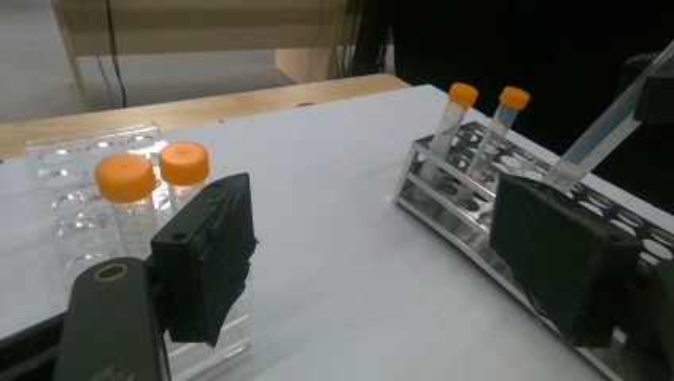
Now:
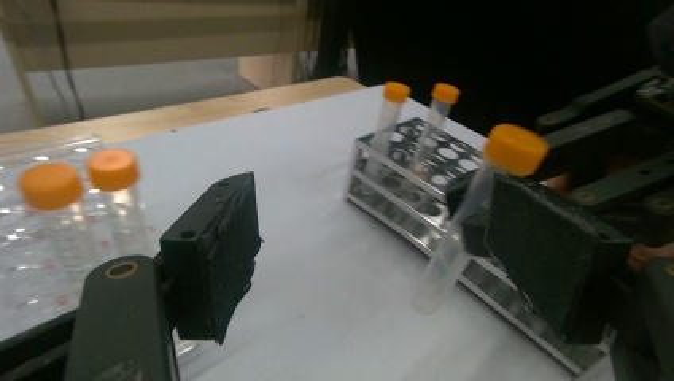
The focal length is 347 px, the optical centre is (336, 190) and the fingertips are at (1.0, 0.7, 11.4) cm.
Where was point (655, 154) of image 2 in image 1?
out of view
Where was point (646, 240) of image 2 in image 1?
out of view
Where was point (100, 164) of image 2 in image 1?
[172, 157]
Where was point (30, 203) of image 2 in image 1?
[103, 195]
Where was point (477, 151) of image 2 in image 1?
[543, 162]
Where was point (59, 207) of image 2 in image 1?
[133, 200]
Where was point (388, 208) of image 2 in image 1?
[438, 214]
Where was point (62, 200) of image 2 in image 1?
[137, 194]
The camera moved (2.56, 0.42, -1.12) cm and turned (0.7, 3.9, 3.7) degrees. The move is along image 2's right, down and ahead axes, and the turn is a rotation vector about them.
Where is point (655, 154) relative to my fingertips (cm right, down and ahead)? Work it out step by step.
Match in image 1: out of view, so can't triangulate
Depth by eye ~ 15.0 cm
Right of the camera ~ 14.0 cm
Down from the camera ~ -1.6 cm
From the fingertips = (right, down, depth) - fingertips = (14.0, -1.6, 15.0) - (1.0, 0.7, 11.4) = (13.0, -2.3, 3.6) cm
Between the fingers? no
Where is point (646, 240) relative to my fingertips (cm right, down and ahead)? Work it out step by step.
Match in image 1: out of view, so can't triangulate
Depth by eye ~ 13.0 cm
Right of the camera = (x - centre x) * depth / focal length = (646 - 336) * 13.0 / 347 = 11.6 cm
Down from the camera = (y - centre y) * depth / focal length = (240 - 190) * 13.0 / 347 = 1.9 cm
From the fingertips = (right, down, depth) - fingertips = (11.6, 1.9, 13.0) - (1.0, 0.7, 11.4) = (10.6, 1.2, 1.6) cm
Between the fingers? no
